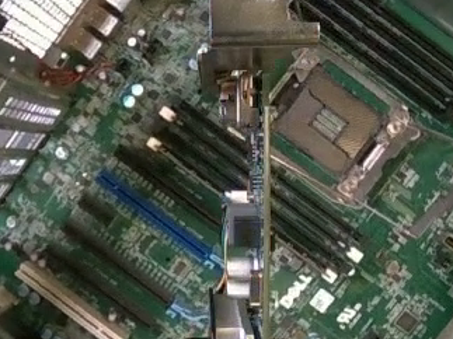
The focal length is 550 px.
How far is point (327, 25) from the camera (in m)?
0.351
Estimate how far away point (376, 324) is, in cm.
36.2
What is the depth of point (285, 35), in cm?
13.0
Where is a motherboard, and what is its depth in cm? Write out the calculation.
Position in the image: (415, 161)
Edge pixels: (88, 70), (439, 331)
Size in pixels = √((439 - 88)² + (331 - 70)²) = 437 px
True size ≈ 28.7 cm
Distance from the camera = focal length · true size / size in pixels = 550 · 28.7 / 437 = 36.1 cm
